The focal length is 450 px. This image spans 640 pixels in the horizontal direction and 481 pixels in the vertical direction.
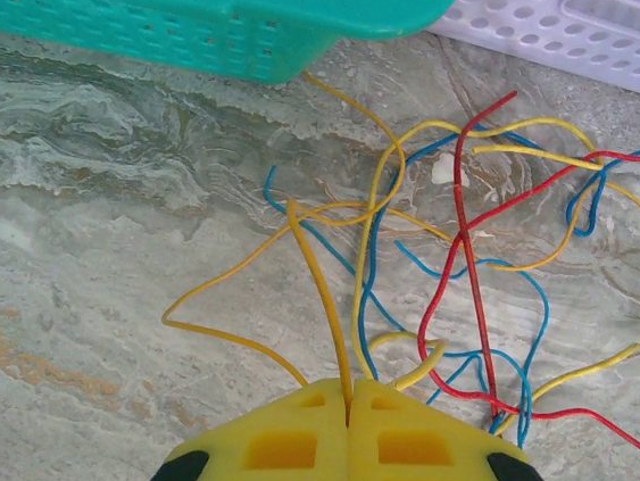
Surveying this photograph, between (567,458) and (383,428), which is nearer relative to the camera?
(383,428)

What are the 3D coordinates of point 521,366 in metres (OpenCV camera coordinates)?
(0.103, 0.064, 0.222)

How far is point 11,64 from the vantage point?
0.19m

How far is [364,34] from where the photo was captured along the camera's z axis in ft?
0.37

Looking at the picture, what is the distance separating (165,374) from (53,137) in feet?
0.36

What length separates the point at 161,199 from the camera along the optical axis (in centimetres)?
19.8

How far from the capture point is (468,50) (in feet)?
0.81

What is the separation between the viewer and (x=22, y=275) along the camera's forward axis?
0.18 meters

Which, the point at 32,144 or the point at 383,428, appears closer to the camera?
the point at 383,428

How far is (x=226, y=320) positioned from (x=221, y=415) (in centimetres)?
4.0

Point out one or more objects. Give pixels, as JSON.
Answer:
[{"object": "yellow cable", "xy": [318, 283]}]

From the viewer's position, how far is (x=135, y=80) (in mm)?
204

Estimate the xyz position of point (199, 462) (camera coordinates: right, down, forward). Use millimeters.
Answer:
(-17, 31, 62)

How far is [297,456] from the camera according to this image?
7.2 centimetres

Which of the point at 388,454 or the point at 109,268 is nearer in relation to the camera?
the point at 388,454

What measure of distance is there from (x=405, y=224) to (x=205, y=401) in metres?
0.12

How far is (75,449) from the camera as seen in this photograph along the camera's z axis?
0.578 feet

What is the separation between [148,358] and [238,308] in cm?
4.1
